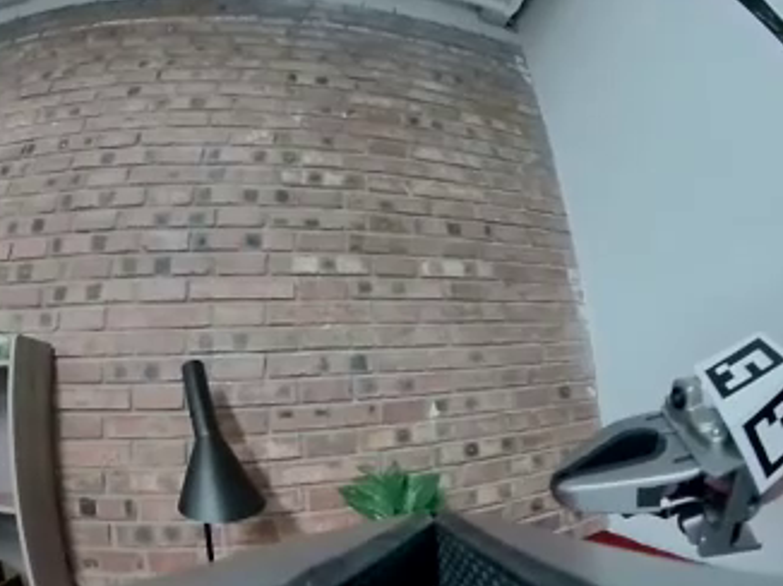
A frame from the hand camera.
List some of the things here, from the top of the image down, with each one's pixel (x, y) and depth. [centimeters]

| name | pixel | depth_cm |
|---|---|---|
| black lamp | [217, 488] | 50.2 |
| green plant | [392, 491] | 67.7 |

